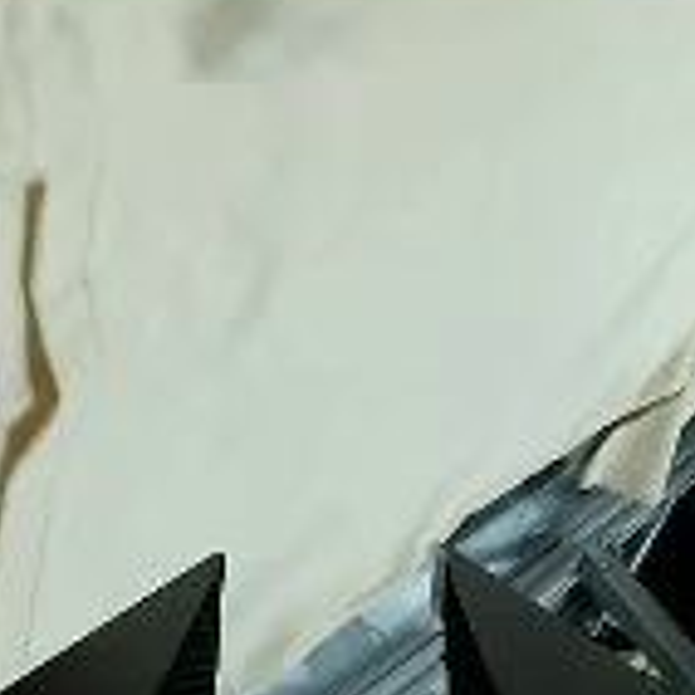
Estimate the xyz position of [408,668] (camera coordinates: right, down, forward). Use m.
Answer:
(0.031, 0.164, 0.593)

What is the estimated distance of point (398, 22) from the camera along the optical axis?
0.955 feet

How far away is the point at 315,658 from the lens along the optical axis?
0.509 m

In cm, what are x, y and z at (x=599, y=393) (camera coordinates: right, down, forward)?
(12.6, 2.3, 59.3)

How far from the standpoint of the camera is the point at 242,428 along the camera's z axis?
348 millimetres

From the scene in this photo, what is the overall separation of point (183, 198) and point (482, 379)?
8.75 inches

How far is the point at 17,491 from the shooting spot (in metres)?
0.286

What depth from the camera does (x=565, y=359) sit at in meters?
0.527

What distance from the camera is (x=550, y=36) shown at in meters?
0.351

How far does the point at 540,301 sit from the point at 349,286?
139 mm

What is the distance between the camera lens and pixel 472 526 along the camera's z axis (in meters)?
0.554

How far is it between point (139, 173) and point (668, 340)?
1.420 ft

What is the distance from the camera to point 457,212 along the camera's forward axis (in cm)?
37.1

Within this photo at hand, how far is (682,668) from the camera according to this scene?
645mm

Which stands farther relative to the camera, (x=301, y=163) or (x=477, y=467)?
(x=477, y=467)

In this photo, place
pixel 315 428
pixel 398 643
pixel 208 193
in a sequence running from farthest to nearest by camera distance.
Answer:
pixel 398 643 > pixel 315 428 > pixel 208 193

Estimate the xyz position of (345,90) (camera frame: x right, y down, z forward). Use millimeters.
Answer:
(-1, -63, 291)

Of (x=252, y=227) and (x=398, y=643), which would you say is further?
(x=398, y=643)

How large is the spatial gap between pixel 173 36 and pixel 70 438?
104 millimetres

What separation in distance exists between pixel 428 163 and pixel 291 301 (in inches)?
2.24

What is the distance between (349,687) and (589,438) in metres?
0.189

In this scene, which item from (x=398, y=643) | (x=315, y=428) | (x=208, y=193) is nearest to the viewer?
(x=208, y=193)
